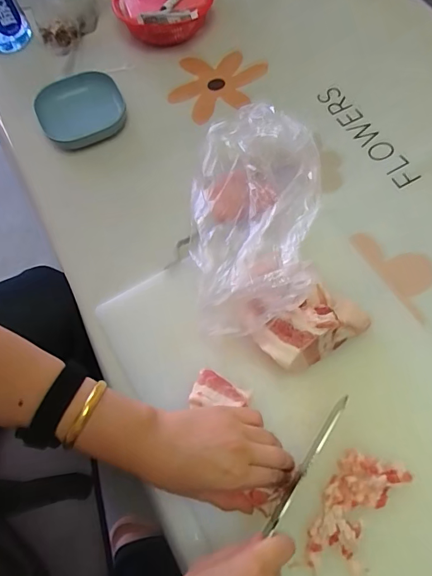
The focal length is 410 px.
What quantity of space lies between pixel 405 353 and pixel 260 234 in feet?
0.696

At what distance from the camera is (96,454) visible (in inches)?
14.20

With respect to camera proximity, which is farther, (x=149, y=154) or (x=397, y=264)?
(x=149, y=154)

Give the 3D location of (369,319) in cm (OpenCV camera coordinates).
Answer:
(17.5, 3.6, 47.7)

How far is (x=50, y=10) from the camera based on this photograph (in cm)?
75.1

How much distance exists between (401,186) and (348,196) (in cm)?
8.4

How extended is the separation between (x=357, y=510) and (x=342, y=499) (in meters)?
0.019

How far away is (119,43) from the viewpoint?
764 mm

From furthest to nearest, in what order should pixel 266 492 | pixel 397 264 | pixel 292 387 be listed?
pixel 397 264, pixel 292 387, pixel 266 492

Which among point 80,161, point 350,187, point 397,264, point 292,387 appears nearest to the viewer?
point 292,387

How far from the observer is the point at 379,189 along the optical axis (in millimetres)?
589

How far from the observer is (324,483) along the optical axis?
420 millimetres

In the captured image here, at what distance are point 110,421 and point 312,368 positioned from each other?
0.222 metres

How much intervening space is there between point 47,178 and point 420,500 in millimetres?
688

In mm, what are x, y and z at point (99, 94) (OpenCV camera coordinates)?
(-187, -309, 652)

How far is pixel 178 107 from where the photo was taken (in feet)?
2.262

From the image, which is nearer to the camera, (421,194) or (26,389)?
(26,389)

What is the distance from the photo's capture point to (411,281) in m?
0.522

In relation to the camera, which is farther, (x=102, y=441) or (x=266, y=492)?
(x=266, y=492)

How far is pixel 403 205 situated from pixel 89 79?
533 millimetres

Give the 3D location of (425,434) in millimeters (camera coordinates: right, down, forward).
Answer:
(213, 149, 428)

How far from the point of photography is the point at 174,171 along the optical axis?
2.176 feet

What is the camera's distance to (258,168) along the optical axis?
19.35 inches
